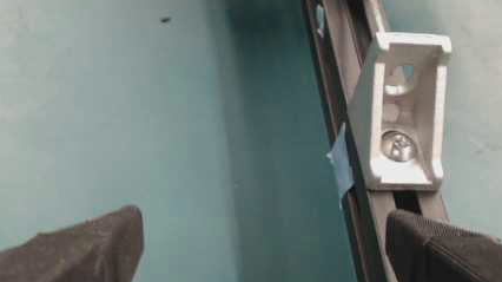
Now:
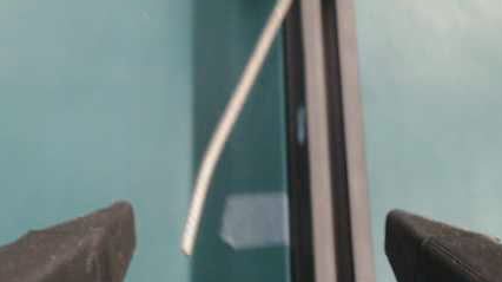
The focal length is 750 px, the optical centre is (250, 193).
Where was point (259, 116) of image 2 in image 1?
out of view
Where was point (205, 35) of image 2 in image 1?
out of view
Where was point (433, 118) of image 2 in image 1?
out of view
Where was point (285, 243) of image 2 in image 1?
out of view
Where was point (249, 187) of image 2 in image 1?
out of view
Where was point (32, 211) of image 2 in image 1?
out of view
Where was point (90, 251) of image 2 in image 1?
on the gripper
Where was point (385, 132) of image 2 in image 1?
out of view
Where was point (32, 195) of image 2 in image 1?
out of view
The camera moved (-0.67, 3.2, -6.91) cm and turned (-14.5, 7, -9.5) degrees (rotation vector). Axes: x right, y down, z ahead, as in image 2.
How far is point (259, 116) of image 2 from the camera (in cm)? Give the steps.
Match in image 1: out of view, so can't triangulate
Estimated depth ≈ 27.0 cm
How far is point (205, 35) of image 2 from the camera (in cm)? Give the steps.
Match in image 1: out of view, so can't triangulate
Estimated depth ≈ 27.5 cm
